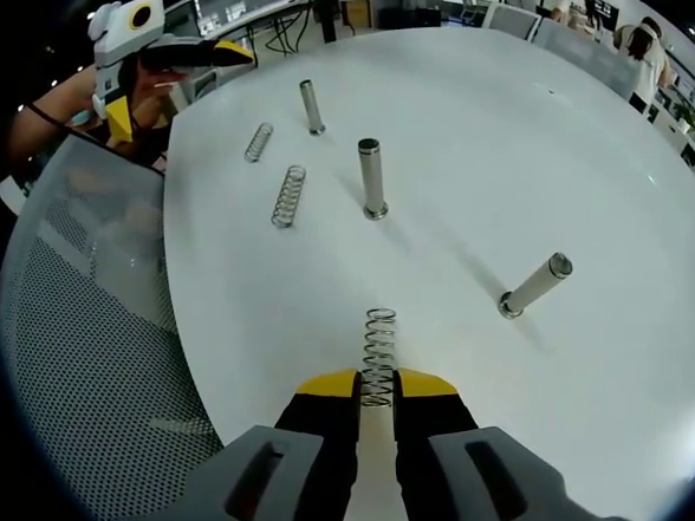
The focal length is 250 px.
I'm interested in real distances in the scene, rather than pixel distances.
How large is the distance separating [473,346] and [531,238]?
0.298 feet

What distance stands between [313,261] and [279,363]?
66 millimetres

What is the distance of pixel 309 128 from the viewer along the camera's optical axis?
237 mm

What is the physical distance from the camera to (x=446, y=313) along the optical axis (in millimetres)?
130

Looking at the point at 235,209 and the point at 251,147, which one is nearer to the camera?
the point at 235,209

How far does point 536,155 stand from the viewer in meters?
0.179

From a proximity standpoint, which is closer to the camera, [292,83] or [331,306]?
[331,306]

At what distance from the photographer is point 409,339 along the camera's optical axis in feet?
0.416

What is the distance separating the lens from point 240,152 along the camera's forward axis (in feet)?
0.782

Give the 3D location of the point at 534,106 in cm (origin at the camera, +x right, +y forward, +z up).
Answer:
(25.7, 22.7, 22.0)

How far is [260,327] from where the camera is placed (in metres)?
0.143

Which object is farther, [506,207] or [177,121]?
[177,121]

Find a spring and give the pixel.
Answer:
[380,339]

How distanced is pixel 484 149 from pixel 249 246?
215 mm

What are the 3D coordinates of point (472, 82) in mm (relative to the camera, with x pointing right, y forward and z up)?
(177, 266, 266)

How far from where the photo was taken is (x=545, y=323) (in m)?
0.113

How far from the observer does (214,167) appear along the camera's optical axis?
0.237 m

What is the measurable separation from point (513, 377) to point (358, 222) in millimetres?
138
